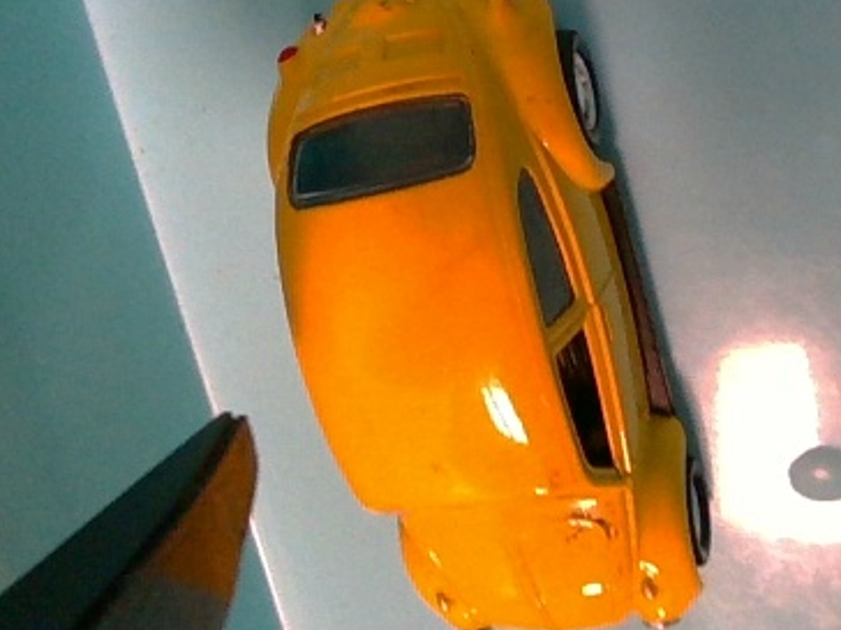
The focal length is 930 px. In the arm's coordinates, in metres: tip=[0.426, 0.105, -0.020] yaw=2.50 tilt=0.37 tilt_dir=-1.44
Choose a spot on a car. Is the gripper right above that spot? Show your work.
Car: at (474, 331)
Spot straight below the gripper: (622, 360)
Offset right in the image: about -0.015 m
Offset up in the image: about 0.007 m
Image right, in the arm's axes = (cos(yaw), sin(yaw)) = (cos(2.50), sin(2.50)) = (-0.801, 0.598)
Image up, in the arm's axes = (-sin(yaw), cos(yaw)) = (-0.598, -0.801)
Move = offset right * image right + offset up * image up = -0.015 * (-0.801, 0.598) + 0.007 * (-0.598, -0.801) = (0.008, -0.015) m
Target = tip + move = (0.426, 0.105) + (0.008, -0.015) = (0.434, 0.090) m
Distance to move = sqrt(0.008^2 + (-0.015)^2) = 0.017 m
Lined up (within 0.02 m)? 0.017 < 0.02, so yes
